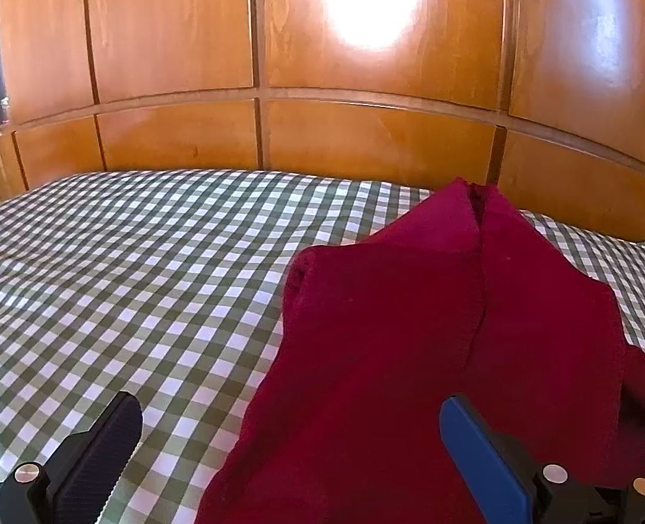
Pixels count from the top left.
Tell me the distance from the camera to the surface at (95,338). Measure in centimetres. Roughly is fine. Number only.
=> 30
Tell me the distance from the camera to the surface at (413,365). Measure in centimetres. Roughly is fine. Number only.
=> 25
Tell me the distance from the camera to the surface at (169,517). Measure in centimetres. Roughly is fine. Number only.
=> 17
Tell me the distance from the camera to the surface at (379,98). Measure in centimetres. Roughly is fine. Number only.
=> 54
Tell me the distance from the camera to the surface at (587,410). Measure in centimetres. Roughly is fine. Number only.
=> 21
Tell me the distance from the camera to the surface at (360,457). Measure in centimetres. Roughly is fine. Number only.
=> 19
Compute the depth of the surface at (39,243) in camera coordinates. Measure in centimetres. Roughly is fine. Number only.
=> 45
